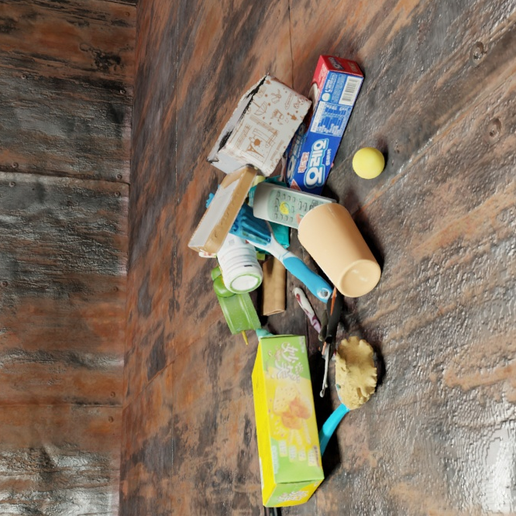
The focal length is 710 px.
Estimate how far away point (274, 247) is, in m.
1.087
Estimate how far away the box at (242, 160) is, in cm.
105.2
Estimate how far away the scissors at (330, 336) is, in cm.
90.4
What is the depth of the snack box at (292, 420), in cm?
103.4
